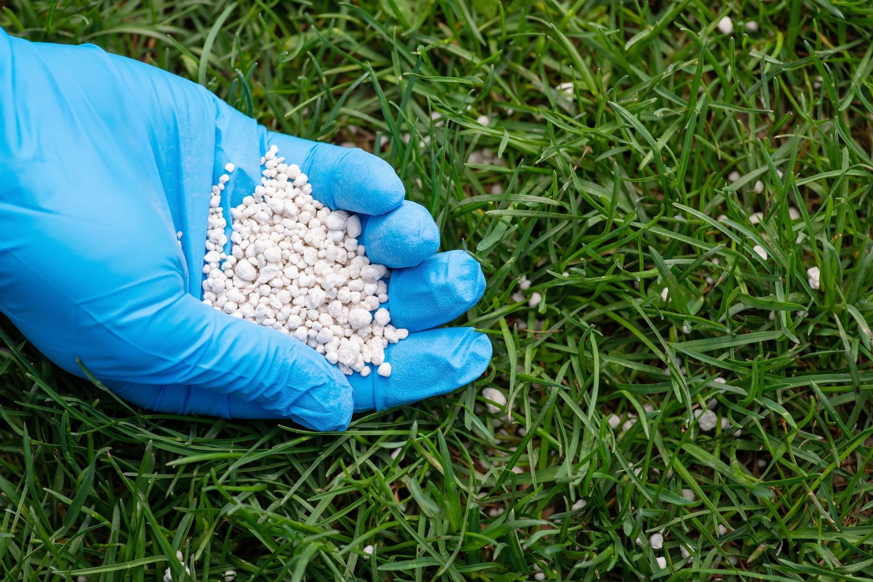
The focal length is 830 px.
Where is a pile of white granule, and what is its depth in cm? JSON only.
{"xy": [298, 269], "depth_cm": 26.7}
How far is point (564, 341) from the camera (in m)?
0.285
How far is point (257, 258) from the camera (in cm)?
26.5
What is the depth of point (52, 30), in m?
0.289
